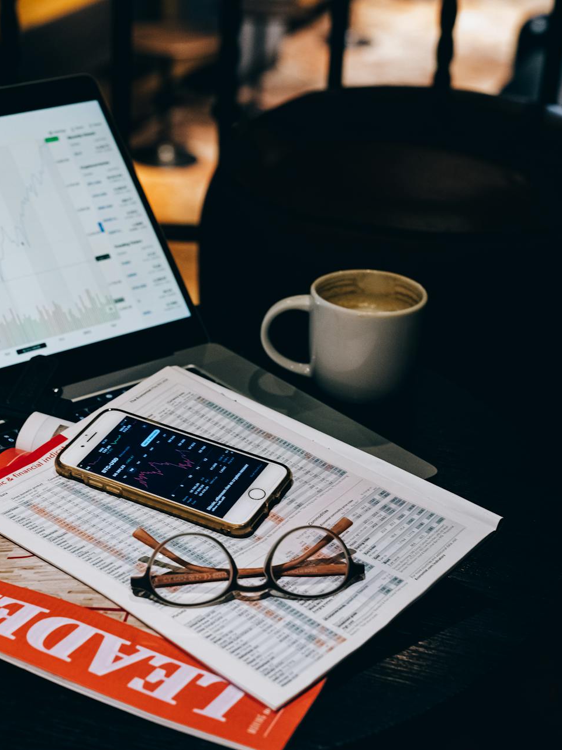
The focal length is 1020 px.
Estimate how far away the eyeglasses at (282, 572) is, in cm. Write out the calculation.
Opposite edges: (130, 581), (363, 566)
Physical span across the line of sight ≈ 14.7 cm
Span in pixels = √((363 − 130)² + (581 − 566)²) = 233 px
Depth = focal length × physical span ÷ span in pixels = 1020 × 14.7 ÷ 233 = 64.4 cm
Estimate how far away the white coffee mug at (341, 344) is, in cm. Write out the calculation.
Opposite edges: (260, 335), (416, 335)
Physical span across the line of sight ≈ 13.7 cm
Span in pixels = 416 − 260 = 156 px
Depth = focal length × physical span ÷ span in pixels = 1020 × 13.7 ÷ 156 = 89.6 cm
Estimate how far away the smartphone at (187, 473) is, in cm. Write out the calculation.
Opposite edges: (72, 438), (274, 506)
Physical span across the line of sight ≈ 15.2 cm
Span in pixels = √((274 − 72)² + (506 − 438)²) = 213 px
Depth = focal length × physical span ÷ span in pixels = 1020 × 15.2 ÷ 213 = 72.8 cm
